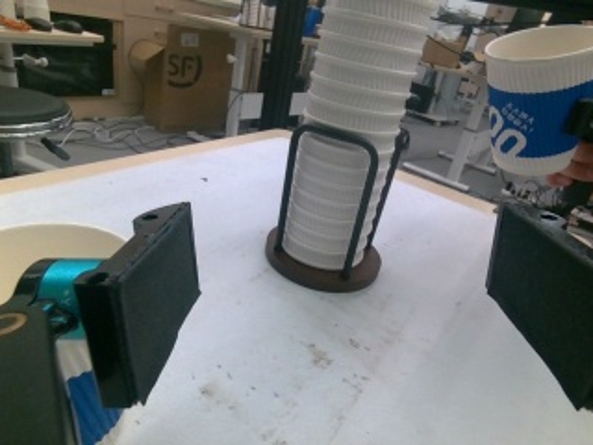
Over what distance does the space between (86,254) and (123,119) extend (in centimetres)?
279.7

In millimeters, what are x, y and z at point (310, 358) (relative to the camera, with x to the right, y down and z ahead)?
(9, 90, 265)

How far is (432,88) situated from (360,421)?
167.56 inches

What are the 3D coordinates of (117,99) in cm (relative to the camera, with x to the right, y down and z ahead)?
(-116.7, -80.6, 265.3)

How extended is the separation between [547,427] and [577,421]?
2.6 cm

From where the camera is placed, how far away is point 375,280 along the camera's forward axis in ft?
1.185

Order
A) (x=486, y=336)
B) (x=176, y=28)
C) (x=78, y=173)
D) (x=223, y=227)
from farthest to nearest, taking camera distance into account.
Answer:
1. (x=176, y=28)
2. (x=78, y=173)
3. (x=223, y=227)
4. (x=486, y=336)

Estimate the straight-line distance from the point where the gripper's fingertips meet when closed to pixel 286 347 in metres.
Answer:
0.176

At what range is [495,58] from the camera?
26.9 cm

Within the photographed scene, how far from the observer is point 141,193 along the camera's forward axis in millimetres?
433

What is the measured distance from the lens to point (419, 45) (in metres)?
0.278

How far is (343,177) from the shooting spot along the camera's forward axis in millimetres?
305

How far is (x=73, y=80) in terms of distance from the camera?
8.001 ft

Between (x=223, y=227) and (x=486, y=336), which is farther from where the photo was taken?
(x=223, y=227)

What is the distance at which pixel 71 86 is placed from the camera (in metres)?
2.444

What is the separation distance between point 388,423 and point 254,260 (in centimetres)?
17.5

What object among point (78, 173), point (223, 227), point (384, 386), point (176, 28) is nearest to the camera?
point (384, 386)

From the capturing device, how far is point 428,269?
0.396 metres

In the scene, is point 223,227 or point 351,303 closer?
point 351,303

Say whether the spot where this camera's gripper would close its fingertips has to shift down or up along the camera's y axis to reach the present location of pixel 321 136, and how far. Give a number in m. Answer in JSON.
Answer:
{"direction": "up", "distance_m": 0.072}

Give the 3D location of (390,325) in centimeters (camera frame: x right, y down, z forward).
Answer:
(7.2, 7.9, 30.9)

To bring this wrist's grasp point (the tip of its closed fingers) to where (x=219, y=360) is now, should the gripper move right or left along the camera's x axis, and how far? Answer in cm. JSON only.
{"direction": "left", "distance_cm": 6.0}

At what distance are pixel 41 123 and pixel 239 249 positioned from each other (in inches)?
33.58

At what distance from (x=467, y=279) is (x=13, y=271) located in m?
0.365

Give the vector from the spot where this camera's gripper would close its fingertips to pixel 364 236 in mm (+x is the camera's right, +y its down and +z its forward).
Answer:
(45, 4, 227)

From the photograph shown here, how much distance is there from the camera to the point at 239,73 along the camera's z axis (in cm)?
222.3
